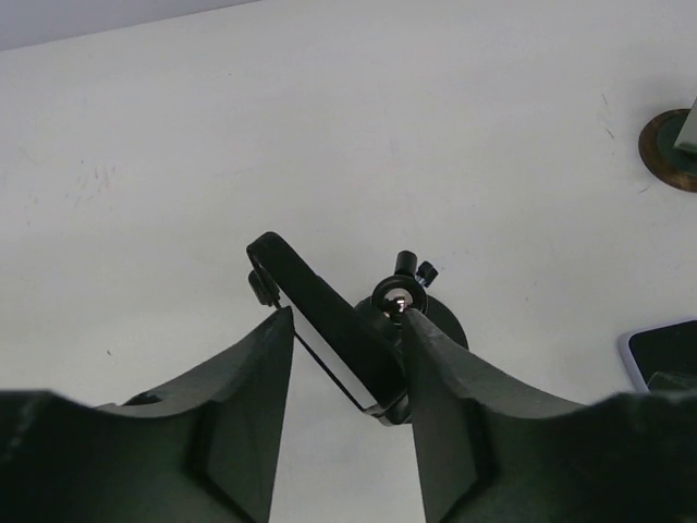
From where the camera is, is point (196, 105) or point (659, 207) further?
point (196, 105)

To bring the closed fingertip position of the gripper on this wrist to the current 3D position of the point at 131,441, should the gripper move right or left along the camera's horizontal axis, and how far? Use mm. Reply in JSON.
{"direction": "left", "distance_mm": 23}

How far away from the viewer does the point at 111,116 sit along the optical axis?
49.9 cm

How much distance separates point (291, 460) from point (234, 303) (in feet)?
0.484

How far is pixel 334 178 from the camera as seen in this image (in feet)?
1.438

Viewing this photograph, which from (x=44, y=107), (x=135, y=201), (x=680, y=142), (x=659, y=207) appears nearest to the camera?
(x=680, y=142)

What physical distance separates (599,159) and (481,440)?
442 mm

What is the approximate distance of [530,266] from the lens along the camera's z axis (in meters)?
0.385

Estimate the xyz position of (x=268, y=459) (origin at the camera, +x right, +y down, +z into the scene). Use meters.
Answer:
(-0.021, 0.049, 0.110)

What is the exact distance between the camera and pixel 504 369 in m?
0.356

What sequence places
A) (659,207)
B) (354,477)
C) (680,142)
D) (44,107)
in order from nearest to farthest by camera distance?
(354,477) < (680,142) < (659,207) < (44,107)

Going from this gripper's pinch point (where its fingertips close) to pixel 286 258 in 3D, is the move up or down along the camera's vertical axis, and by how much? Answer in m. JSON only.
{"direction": "up", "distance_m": 0.020}

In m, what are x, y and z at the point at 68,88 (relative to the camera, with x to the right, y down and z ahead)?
(-0.351, -0.223, 0.523)

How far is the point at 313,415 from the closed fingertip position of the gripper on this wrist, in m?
0.235

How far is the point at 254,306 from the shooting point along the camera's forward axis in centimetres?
39.7

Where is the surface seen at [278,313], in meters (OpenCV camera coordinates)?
(-0.023, 0.014, 0.136)

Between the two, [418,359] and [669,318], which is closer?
[418,359]

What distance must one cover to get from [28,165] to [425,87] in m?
0.460

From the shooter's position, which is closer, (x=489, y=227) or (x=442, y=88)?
(x=489, y=227)

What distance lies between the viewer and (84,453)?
0.041 meters

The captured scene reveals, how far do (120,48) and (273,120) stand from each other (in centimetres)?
24.9

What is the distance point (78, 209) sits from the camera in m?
0.456

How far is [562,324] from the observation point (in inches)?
14.33

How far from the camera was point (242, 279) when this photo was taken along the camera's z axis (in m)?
0.408

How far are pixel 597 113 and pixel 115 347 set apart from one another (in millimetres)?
529

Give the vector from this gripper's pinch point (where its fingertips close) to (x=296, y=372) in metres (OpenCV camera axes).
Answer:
(-0.045, 0.073, 0.222)

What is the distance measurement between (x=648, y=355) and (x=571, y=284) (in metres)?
0.080
